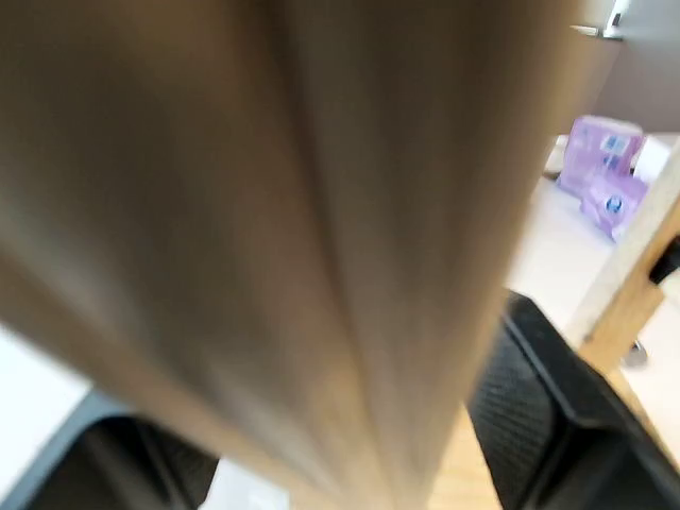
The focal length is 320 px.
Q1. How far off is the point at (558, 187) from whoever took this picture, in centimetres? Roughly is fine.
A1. Roughly 60 cm.

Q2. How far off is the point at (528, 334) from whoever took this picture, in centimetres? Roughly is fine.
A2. Roughly 6 cm.

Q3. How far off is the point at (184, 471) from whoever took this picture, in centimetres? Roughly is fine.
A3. Roughly 6 cm.

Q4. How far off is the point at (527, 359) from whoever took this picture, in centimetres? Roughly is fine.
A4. Roughly 6 cm.

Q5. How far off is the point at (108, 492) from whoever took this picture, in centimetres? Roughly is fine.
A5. Roughly 5 cm.

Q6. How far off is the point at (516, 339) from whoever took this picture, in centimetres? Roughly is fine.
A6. Roughly 6 cm.

